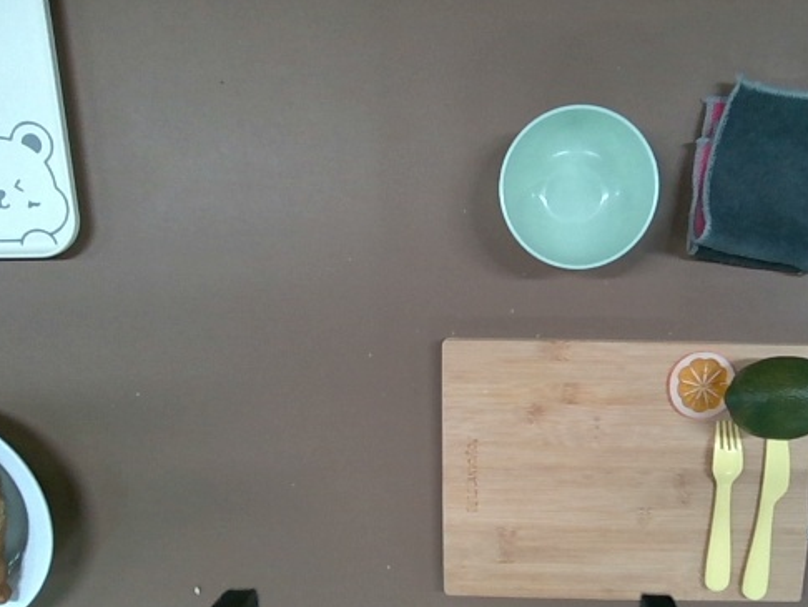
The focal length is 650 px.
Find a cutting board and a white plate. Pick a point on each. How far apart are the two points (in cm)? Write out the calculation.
Cutting board: pixel (577, 479), depth ≈ 57.1 cm
White plate: pixel (30, 534), depth ≈ 58.5 cm
Offset in the image plane ≈ 50.3 cm
Depth offset = 58.5 − 57.1 = 1.4 cm
Straight-line distance = √(offset in the image plane² + depth offset²) = √(50.3² + 1.4²) = 50.3 cm
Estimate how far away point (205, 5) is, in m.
0.52
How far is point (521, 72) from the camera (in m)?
0.52
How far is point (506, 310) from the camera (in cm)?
55.8
